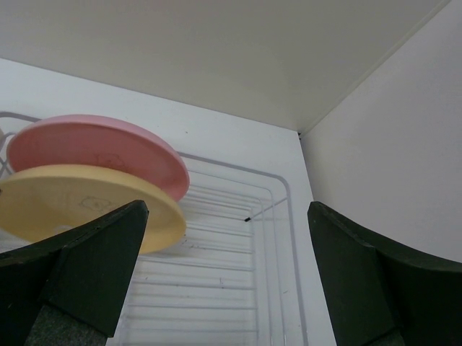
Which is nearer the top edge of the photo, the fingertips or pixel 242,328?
the fingertips
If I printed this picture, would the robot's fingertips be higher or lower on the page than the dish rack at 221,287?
higher
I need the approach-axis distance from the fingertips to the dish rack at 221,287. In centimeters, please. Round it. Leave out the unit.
6
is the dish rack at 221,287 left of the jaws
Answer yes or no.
yes
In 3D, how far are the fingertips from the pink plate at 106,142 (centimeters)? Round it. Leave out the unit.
20
